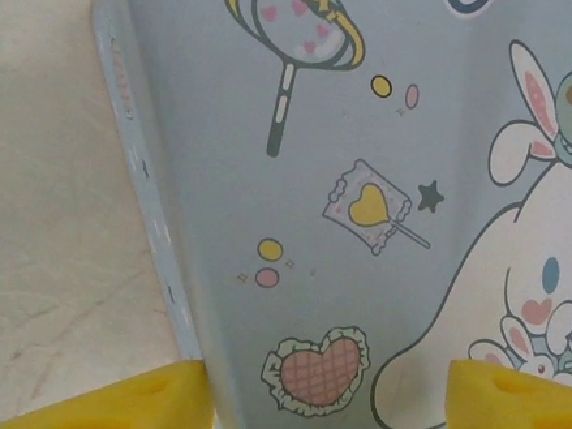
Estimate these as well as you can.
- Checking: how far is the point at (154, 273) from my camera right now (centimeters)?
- 14.6 cm.
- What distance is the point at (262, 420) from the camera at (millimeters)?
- 91 mm.
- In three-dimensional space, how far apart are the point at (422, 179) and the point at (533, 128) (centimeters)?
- 2.9 cm.
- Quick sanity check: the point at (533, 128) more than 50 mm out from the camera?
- Yes.
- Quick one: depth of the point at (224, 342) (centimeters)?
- 8.7 cm.
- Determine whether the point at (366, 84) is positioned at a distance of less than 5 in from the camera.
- Yes.
